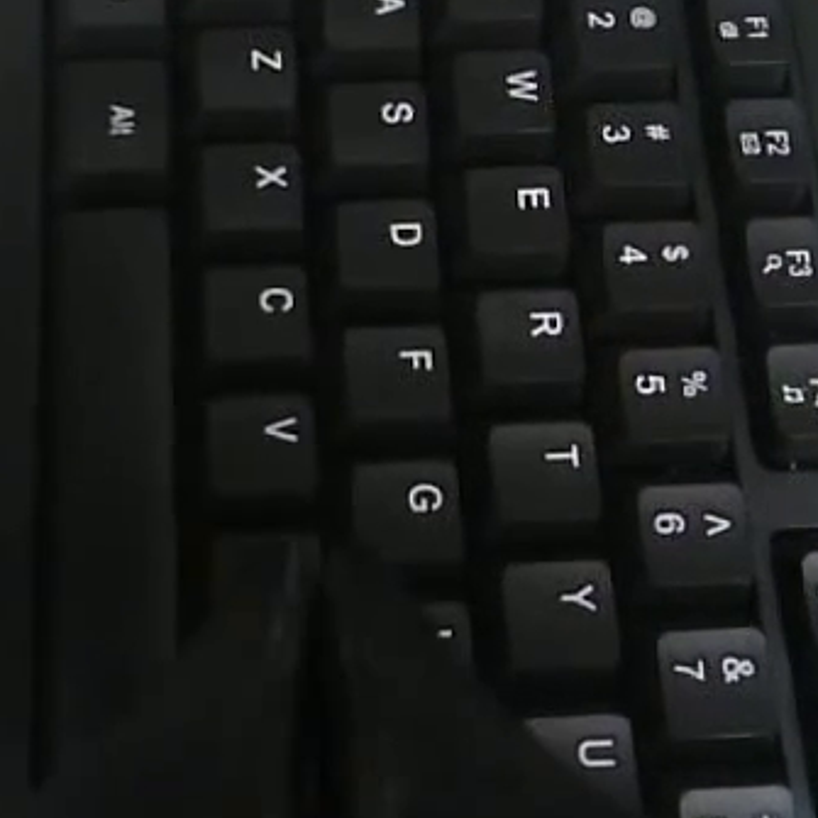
Input: Which way should I jog the tool to line it up with the keyboard at 406,196, left or right? Answer in JSON.
Output: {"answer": "right"}
Input: Measure how far the keyboard at 406,196 sits above or below the gripper's centerline in the wrist view. Answer in millimeters. Answer in JSON. Positive means down.
Output: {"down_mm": -34}
Input: Robot self-check: advance 35 millimeters in gripper direction; still short of the keyboard at 406,196? Answer in JSON.
Output: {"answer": true}
